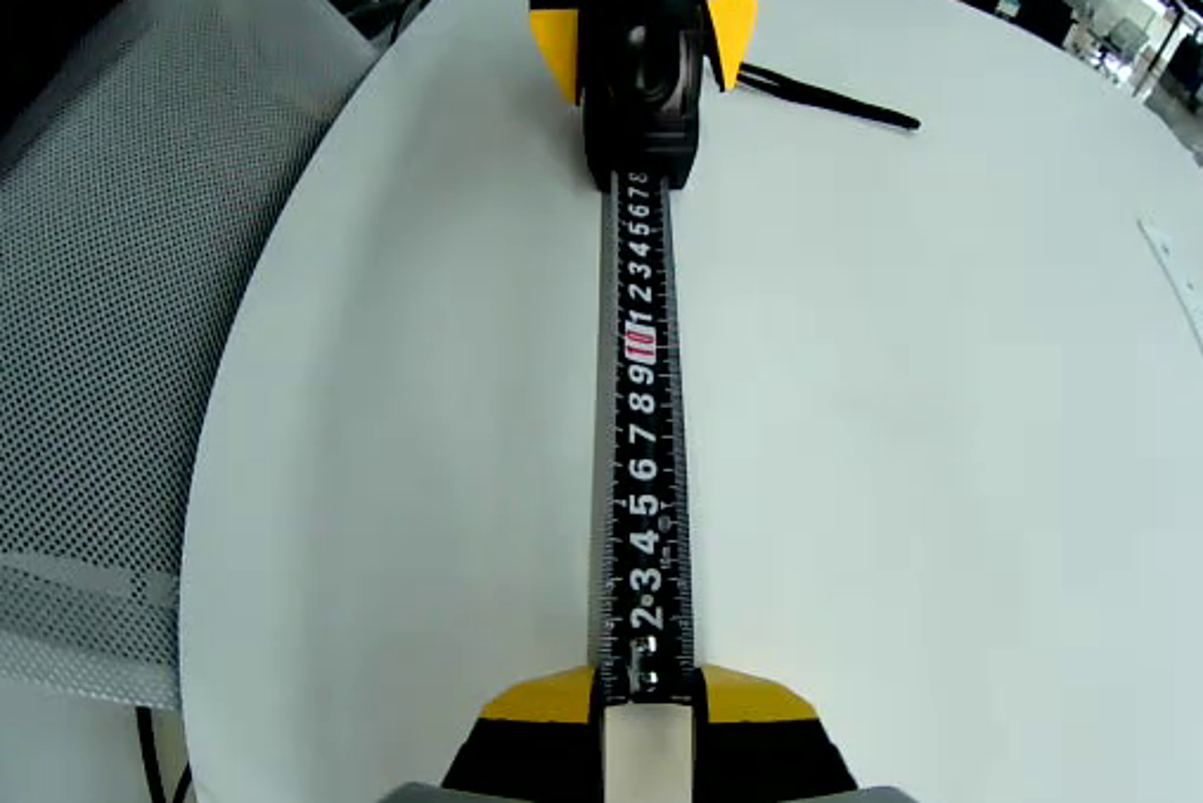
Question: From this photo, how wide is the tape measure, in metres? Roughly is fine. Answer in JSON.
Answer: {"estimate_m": 0.02}

